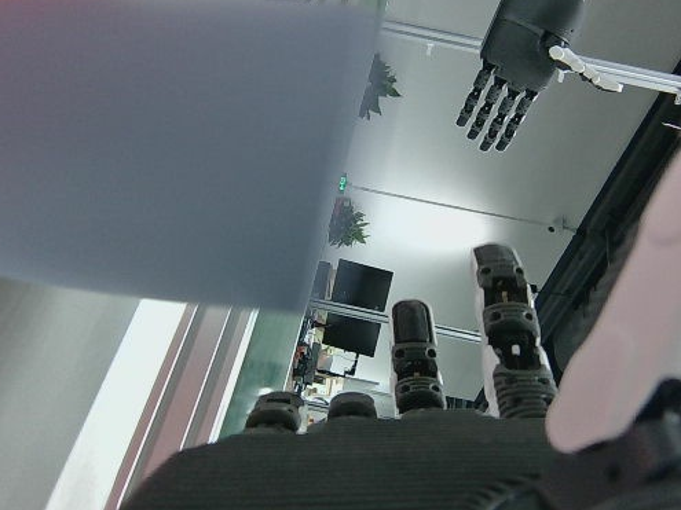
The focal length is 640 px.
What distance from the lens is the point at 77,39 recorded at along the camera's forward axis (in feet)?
0.457

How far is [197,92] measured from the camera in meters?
0.135

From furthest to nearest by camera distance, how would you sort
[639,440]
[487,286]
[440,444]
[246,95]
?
1. [487,286]
2. [246,95]
3. [440,444]
4. [639,440]

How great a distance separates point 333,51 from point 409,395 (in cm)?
11.9

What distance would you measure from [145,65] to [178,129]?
0.60 inches

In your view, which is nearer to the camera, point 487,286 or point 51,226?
point 51,226

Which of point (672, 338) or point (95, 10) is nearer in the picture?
point (672, 338)

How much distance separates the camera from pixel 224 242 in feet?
0.485

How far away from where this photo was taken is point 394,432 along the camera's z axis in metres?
0.090

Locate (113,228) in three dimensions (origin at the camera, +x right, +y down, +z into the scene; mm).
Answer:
(-51, -6, 146)

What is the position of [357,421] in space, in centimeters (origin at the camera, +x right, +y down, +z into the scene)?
(0.2, 2.4, 9.4)

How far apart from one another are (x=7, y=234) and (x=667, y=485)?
0.141 metres

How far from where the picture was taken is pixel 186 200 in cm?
14.1

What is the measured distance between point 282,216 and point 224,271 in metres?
0.022

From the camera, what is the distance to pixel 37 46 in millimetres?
139

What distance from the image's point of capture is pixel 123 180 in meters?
0.139

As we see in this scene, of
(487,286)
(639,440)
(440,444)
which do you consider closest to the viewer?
(639,440)

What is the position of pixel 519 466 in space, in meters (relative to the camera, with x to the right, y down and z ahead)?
(0.023, 0.027, 0.080)

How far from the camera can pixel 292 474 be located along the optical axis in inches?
3.18

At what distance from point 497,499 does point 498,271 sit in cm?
12.8

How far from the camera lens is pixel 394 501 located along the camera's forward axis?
7.5 cm

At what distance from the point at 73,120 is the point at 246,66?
1.49 inches

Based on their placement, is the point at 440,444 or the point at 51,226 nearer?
the point at 440,444
